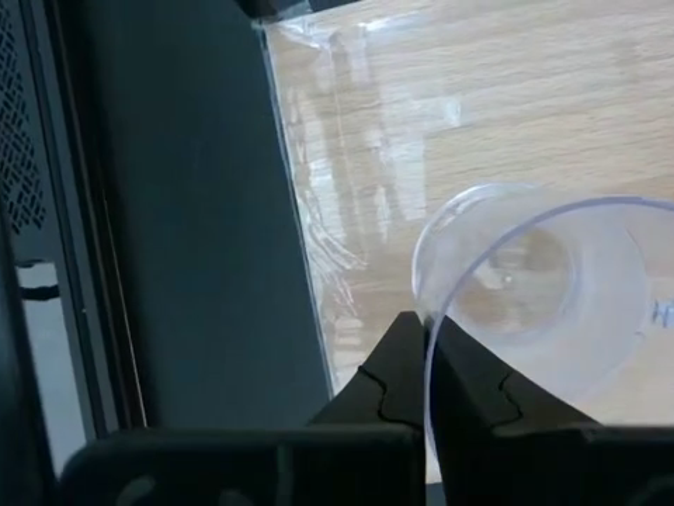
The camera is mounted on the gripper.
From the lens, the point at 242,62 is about 8.8 in away.
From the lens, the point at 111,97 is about 9.9 in away.
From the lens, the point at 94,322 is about 9.7 in away.
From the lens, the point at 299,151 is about 7.6 in away.
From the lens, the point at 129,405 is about 9.6 in away.
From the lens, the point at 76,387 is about 9.8 in away.
